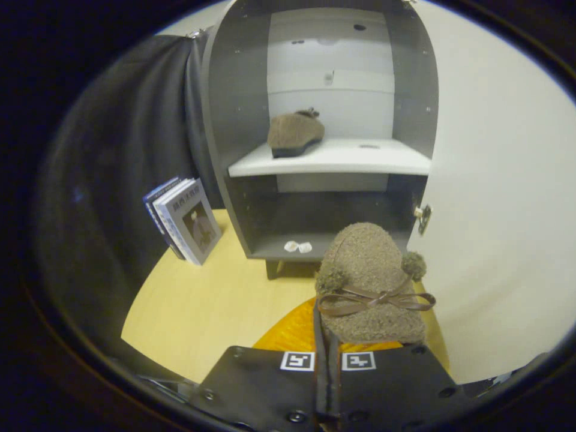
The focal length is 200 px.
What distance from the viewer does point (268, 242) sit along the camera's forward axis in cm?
42.2

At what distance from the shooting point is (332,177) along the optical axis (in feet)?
1.870

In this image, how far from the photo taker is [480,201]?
0.462 ft

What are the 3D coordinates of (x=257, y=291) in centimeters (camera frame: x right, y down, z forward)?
(-8.4, 21.5, 46.2)

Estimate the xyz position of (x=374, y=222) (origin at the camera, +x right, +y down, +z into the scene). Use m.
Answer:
(0.203, 0.018, 0.431)

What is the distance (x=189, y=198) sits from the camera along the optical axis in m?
0.530

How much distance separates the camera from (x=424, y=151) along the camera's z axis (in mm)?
279

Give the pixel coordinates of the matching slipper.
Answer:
[294, 133]

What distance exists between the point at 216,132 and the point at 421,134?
36.2cm

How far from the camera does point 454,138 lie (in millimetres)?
172

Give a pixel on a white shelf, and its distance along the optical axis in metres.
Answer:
[354,159], 0.287 metres

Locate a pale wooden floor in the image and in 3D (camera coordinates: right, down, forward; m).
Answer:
(210,300), at (-0.213, 0.244, 0.442)

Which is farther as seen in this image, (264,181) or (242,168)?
(264,181)

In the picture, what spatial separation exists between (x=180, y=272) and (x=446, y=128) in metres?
0.749

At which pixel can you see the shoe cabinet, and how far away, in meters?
(222, 120), 0.279 meters

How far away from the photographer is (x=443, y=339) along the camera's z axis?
7.01 inches

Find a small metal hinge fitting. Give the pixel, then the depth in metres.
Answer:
(422, 218), 0.281 metres

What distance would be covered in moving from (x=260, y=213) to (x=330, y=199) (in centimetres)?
20.9

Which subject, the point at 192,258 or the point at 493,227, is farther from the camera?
the point at 192,258

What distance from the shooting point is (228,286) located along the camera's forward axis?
1.583 feet

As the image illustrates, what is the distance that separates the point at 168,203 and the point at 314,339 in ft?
1.673

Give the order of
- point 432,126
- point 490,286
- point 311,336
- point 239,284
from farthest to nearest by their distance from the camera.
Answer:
point 239,284 > point 432,126 > point 490,286 > point 311,336
